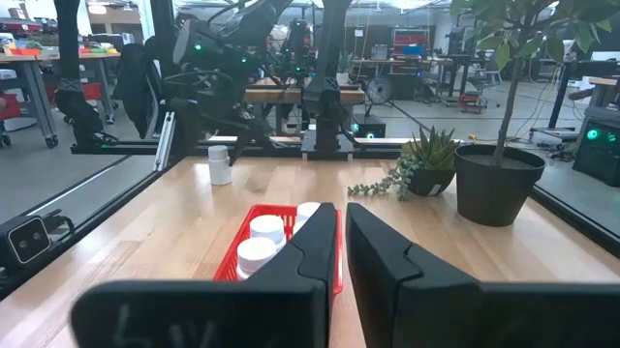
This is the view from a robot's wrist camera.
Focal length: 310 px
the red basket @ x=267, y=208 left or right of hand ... Left.
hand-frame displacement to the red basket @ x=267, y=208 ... 0.063 m left, 0.127 m down, 0.266 m forward.
